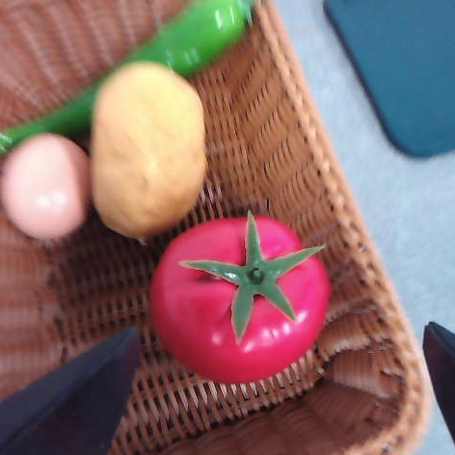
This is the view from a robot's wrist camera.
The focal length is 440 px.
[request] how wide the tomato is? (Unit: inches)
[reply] Around 3.2 inches across.
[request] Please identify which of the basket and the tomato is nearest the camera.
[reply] The tomato is the nearer one.
